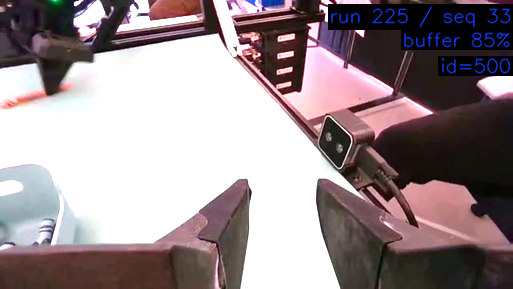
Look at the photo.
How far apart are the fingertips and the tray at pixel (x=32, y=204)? roughly 0.237 meters
